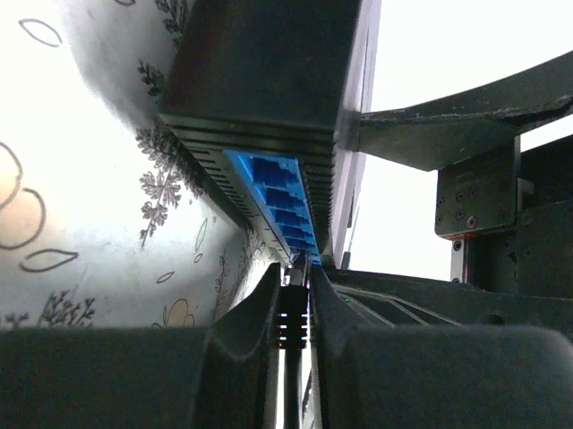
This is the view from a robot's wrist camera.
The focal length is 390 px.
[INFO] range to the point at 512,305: 13 cm
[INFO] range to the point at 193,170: 9 cm
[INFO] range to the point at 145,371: 3 cm
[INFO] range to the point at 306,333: 8 cm
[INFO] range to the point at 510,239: 18 cm
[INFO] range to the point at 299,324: 12 cm
